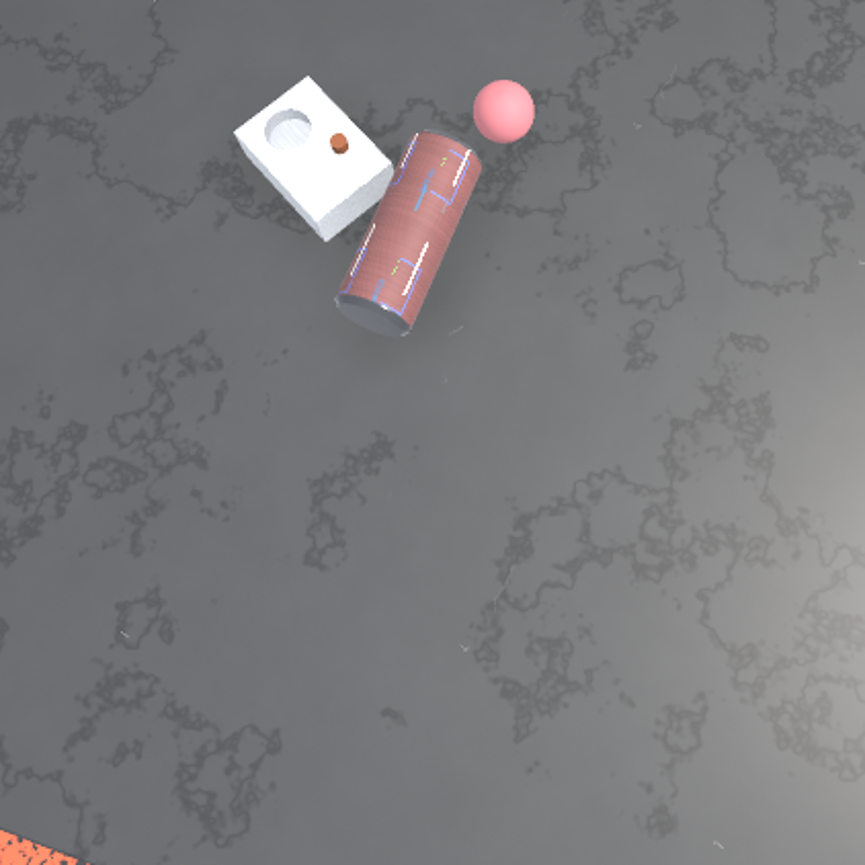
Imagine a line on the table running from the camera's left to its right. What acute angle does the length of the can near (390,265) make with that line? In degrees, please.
67

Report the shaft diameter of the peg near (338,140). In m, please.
0.012

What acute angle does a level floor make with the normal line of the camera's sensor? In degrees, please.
74

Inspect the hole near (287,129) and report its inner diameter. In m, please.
0.033

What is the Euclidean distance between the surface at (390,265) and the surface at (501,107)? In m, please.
0.140

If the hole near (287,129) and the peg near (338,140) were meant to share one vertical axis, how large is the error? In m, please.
0.040

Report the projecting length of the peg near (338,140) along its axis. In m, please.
0.008

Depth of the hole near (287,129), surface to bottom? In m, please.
0.013

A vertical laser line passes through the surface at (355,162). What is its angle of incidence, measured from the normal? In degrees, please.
1

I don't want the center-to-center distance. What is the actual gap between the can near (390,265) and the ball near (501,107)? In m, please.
0.022

